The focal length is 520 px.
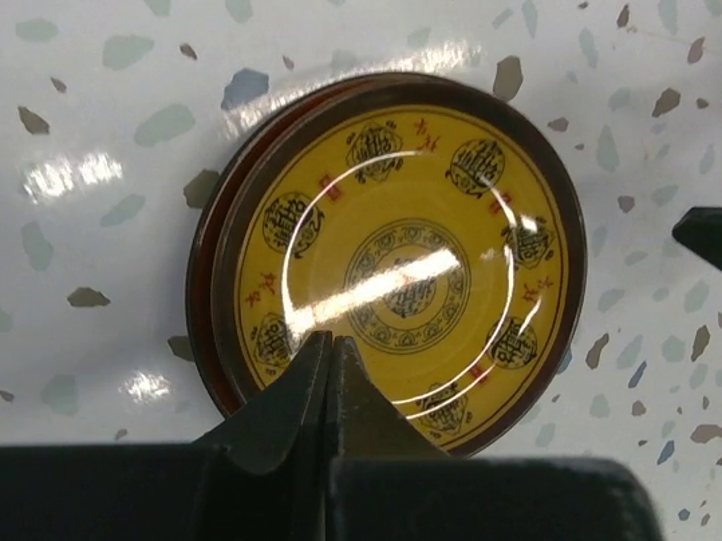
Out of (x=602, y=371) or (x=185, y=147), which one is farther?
(x=602, y=371)

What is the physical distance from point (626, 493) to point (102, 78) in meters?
0.187

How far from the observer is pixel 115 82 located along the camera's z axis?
0.171 metres

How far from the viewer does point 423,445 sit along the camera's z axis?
0.240 feet

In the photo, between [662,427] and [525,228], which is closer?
[525,228]

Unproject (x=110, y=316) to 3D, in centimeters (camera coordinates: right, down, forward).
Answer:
(-8.9, 1.6, 18.4)

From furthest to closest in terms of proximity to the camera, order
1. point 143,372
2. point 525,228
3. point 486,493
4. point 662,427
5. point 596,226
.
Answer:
point 662,427, point 596,226, point 525,228, point 143,372, point 486,493

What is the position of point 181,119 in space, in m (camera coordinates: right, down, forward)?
(-0.062, -0.052, 0.180)

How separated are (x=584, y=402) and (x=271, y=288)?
179 millimetres

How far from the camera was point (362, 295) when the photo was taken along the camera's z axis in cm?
20.3

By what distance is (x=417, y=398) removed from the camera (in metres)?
0.216

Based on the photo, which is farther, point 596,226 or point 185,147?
point 596,226

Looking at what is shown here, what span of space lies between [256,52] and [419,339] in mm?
127

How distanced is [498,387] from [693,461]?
0.171 metres

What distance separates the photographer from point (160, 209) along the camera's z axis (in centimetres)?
18.3

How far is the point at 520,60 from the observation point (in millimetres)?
219

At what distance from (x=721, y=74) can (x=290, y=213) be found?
9.18 inches

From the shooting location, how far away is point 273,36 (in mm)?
184

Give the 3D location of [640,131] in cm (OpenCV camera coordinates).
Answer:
(13.5, -6.7, 24.7)

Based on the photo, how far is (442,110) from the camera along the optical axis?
0.190 metres

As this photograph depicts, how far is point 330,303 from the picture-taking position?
0.199m

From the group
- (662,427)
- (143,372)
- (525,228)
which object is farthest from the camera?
(662,427)

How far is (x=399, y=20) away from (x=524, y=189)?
8.3cm
